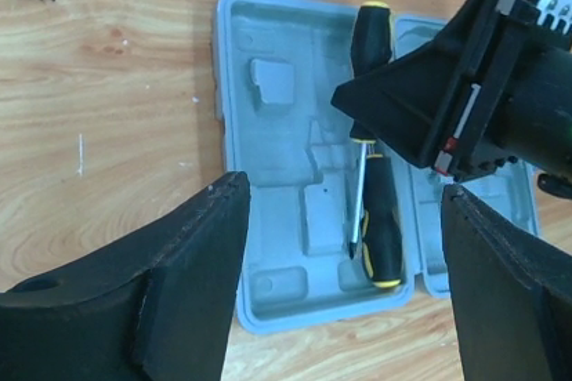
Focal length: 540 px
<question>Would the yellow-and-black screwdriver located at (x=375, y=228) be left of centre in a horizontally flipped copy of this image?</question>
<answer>Yes.</answer>
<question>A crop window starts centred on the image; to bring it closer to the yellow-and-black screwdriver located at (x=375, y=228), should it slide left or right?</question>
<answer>Right.</answer>
